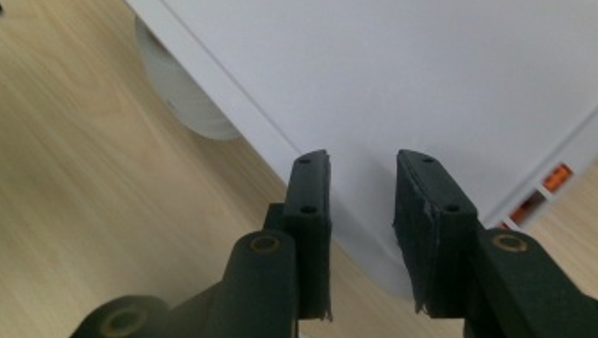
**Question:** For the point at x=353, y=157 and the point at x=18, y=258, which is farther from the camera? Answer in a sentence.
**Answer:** Of the point at x=353, y=157 and the point at x=18, y=258, the more remote from the camera is the point at x=18, y=258.

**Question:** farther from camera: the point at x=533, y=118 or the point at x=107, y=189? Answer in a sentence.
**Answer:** Seen from the camera, of the point at x=533, y=118 and the point at x=107, y=189 the further one is the point at x=107, y=189.

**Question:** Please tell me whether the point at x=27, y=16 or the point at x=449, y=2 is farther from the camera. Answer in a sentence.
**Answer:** From the camera's viewpoint, the farther of the point at x=27, y=16 and the point at x=449, y=2 is the point at x=27, y=16.

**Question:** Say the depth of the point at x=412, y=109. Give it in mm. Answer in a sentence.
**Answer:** The depth of the point at x=412, y=109 is 123 millimetres.

